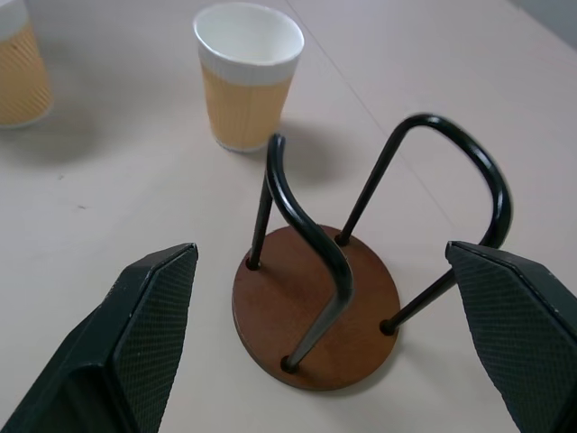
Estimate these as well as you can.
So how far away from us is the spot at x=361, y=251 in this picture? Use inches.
~9.8in
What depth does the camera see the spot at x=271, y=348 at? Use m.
~0.201m
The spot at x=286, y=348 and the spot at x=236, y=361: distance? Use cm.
~2.9cm
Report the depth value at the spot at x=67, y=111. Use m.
~0.282m
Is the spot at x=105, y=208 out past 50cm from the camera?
no
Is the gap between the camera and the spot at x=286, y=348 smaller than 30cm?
yes
